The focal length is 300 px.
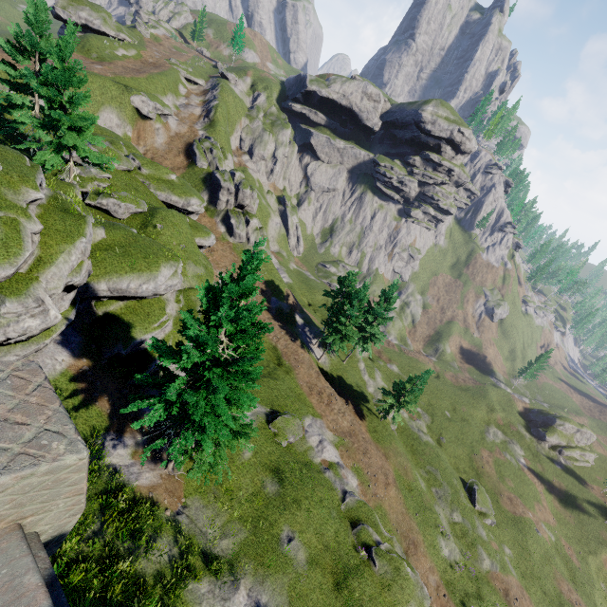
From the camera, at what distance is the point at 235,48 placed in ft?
241

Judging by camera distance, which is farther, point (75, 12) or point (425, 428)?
point (75, 12)

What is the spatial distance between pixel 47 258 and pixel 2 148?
7.71 meters

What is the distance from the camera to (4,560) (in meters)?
2.43

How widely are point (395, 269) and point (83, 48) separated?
7584 cm

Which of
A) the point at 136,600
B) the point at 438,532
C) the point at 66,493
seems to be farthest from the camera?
the point at 438,532

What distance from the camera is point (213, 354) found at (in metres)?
12.4

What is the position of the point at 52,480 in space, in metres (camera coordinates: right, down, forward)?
(-2.20, 1.55, 2.66)

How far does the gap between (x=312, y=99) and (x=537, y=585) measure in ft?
303

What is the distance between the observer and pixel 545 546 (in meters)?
40.7

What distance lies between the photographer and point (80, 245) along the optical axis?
15.2 metres

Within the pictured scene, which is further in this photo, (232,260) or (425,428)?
(425,428)

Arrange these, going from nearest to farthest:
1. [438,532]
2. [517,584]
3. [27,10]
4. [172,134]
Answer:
[27,10]
[438,532]
[517,584]
[172,134]

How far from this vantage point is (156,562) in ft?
41.7

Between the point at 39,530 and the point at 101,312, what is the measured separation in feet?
61.7

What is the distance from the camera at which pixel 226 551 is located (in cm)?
1603

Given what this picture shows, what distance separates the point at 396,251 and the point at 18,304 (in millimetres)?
77384

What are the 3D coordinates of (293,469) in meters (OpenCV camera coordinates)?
(-0.75, 12.49, 22.77)

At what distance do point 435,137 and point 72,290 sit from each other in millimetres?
78973

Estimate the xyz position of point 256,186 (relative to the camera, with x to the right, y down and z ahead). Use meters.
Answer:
(-9.90, -24.69, 63.97)

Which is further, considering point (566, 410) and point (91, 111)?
point (566, 410)

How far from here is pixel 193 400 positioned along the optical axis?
1185 cm

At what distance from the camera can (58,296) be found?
14.7 metres
